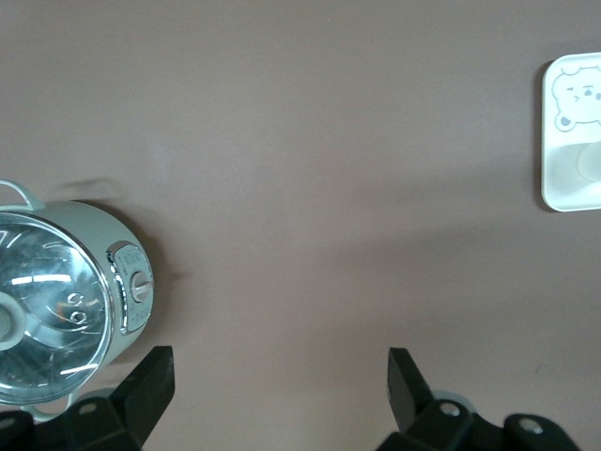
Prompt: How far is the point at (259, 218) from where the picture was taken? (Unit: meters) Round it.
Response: I'd estimate 0.55 m.

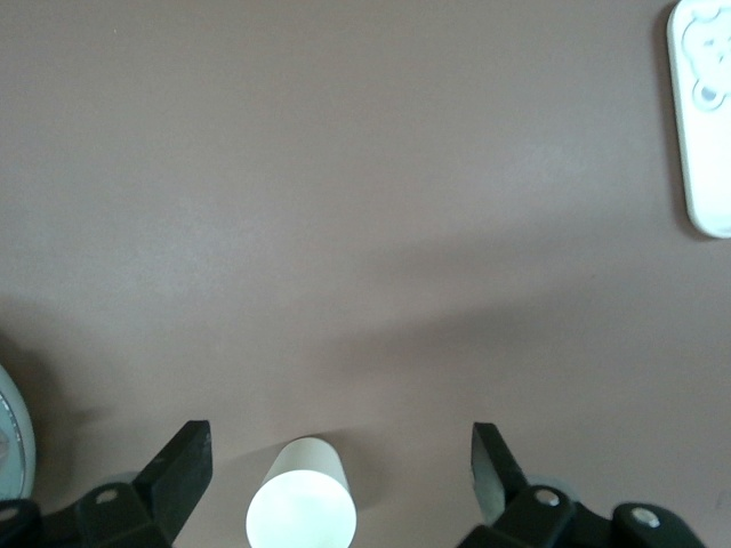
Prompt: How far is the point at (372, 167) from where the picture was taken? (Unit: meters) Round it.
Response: I'd estimate 0.38 m.

